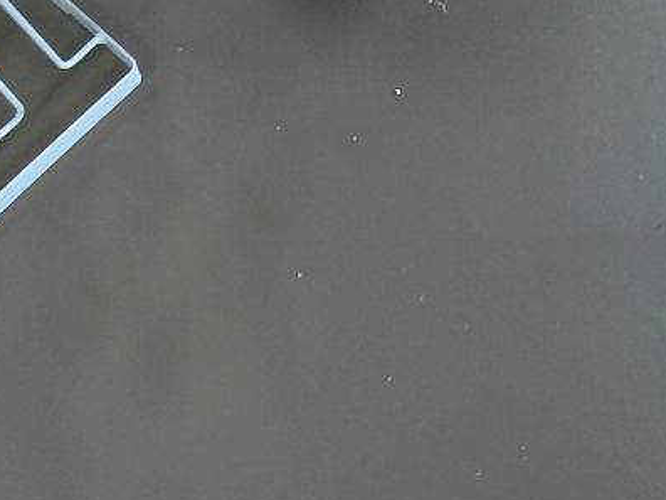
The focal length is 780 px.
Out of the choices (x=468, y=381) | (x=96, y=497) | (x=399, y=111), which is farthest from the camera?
(x=399, y=111)

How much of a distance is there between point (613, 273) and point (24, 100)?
1.007 feet

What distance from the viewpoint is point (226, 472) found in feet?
1.170

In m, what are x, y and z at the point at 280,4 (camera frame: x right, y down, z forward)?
(-0.028, -0.129, 0.417)

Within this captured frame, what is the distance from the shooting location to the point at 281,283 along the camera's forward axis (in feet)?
1.248

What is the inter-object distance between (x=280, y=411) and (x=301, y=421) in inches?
0.45

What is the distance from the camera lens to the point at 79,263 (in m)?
0.376

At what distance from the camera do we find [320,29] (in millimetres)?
415

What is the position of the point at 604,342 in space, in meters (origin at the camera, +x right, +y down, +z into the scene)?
(0.132, 0.045, 0.384)

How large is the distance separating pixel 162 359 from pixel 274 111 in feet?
0.450

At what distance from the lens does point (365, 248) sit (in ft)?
1.271

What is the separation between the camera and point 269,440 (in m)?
0.361

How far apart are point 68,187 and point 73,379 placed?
9.5 centimetres

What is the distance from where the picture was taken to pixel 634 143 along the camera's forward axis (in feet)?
1.347

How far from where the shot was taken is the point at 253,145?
397 millimetres

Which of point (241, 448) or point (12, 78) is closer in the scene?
point (241, 448)

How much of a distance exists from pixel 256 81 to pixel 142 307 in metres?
0.130

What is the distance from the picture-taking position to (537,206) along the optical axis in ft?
1.308

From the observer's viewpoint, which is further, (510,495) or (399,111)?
(399,111)

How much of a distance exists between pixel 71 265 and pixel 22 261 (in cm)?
2.4

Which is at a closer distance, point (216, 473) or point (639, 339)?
point (216, 473)

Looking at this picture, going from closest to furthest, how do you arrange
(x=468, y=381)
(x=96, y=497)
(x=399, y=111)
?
(x=96, y=497)
(x=468, y=381)
(x=399, y=111)

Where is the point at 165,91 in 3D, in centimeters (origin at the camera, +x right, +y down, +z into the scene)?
(-8.6, -8.1, 40.1)
